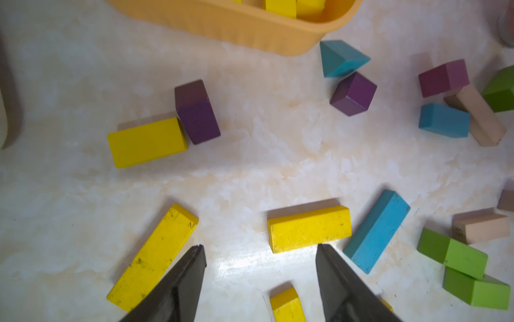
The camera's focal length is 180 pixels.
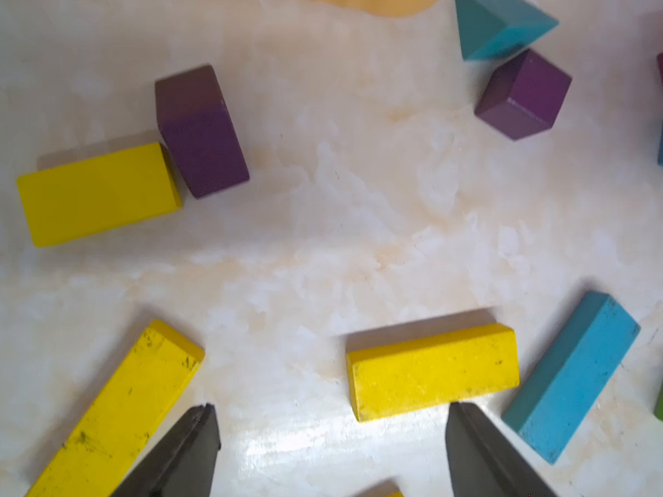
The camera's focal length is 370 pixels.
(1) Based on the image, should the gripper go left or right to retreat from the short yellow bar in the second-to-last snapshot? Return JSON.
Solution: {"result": "right"}
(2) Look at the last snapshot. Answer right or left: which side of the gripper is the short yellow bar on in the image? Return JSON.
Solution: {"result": "left"}
